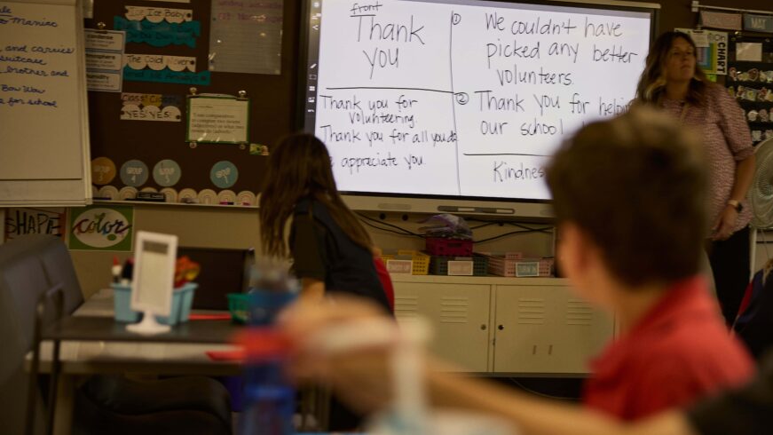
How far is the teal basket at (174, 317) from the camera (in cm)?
269.3
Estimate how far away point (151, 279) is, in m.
2.665
